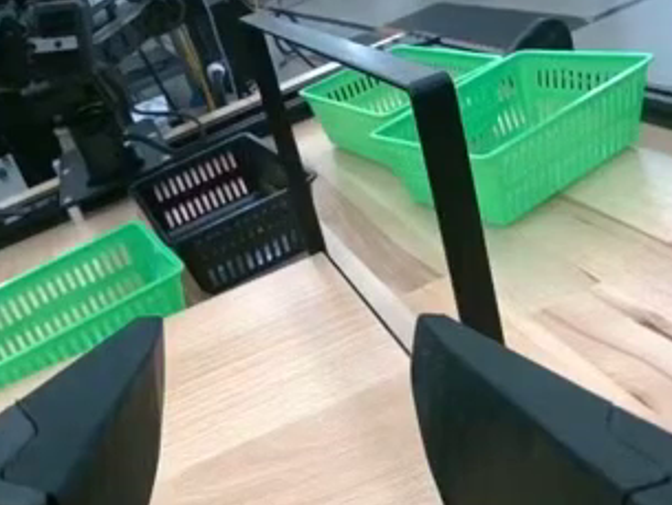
<question>Which one is more distant from the lens: the surface at (371, 173) or the surface at (307, 281)?</question>
<answer>The surface at (371, 173)</answer>
<question>How far does the camera sit from the surface at (494, 203)? No need to be exact.</question>
<answer>48 cm</answer>
<question>Give me the range from the camera to the surface at (611, 155). No need to be exact.</question>
<answer>53 cm</answer>
<question>Tell me if the surface at (106, 78) is nearer to the camera than 100 cm. (yes/no)</question>
<answer>Yes</answer>
<question>Between the surface at (115, 5) and the surface at (225, 331), which is further from where the shot was taken?</question>
<answer>The surface at (115, 5)</answer>
